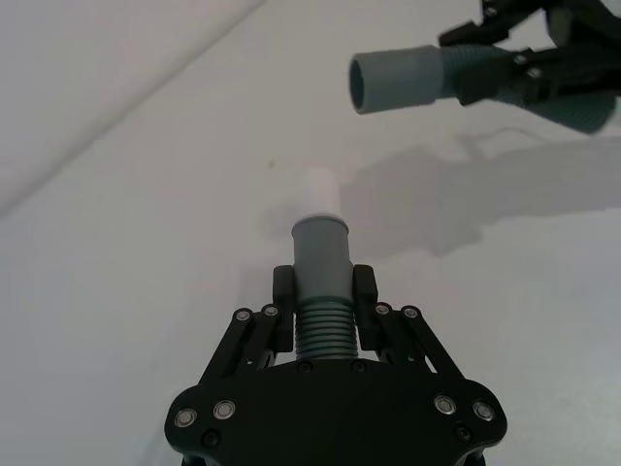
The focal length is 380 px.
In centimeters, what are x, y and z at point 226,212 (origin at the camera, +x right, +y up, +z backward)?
(-4.6, 1.2, -21.0)

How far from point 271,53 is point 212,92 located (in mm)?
79

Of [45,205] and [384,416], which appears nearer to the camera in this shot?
[384,416]

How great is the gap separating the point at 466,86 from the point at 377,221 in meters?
0.09

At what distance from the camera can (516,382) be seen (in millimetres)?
164

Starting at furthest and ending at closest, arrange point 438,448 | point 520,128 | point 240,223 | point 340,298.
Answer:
point 520,128
point 240,223
point 340,298
point 438,448

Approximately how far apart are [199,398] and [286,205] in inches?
5.59

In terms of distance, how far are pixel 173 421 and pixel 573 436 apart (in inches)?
6.25

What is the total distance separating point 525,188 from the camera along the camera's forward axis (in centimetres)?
24.2

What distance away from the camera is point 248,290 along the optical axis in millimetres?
180

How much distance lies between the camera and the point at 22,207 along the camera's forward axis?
0.20 metres

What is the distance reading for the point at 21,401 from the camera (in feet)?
0.47

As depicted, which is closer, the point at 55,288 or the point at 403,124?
the point at 55,288

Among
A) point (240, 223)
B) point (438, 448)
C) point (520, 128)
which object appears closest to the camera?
point (438, 448)

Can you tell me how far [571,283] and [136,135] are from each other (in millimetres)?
269

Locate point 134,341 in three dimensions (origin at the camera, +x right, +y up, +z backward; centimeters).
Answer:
(-7.4, -4.5, -16.1)

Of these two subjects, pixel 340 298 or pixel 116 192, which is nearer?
pixel 340 298

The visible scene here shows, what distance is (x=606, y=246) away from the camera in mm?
217

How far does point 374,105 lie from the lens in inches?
6.08

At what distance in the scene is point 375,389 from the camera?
8.8cm

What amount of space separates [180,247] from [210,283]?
0.03m

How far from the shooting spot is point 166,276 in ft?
0.60

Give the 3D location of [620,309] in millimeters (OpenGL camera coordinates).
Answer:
(158, -38, -192)
